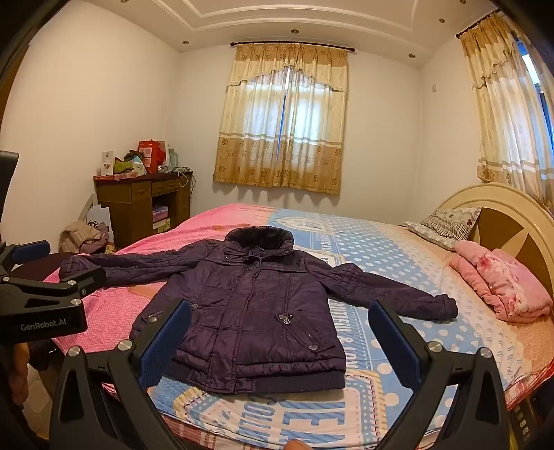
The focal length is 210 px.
Question: The pillow at (447, 225) — depth?
Answer: It's 3.9 ft away.

Question: camera to point (387, 208) distance pls
Answer: It's 7.2 ft away.

Question: From the camera's point of view, which is nearer: point (307, 80) or point (263, 209)?
Answer: It's point (263, 209).

Question: I need to know if point (447, 253) is closer than 2 ft to the camera.
Answer: no

Question: Camera-to-point (173, 102) range?
Answer: About 6.9 ft from the camera.

Question: Is point (229, 126) nearer than 10 ft to the camera or not?
Answer: yes

Question: Depth reading at point (388, 161)?
Answer: Approximately 6.7 ft.

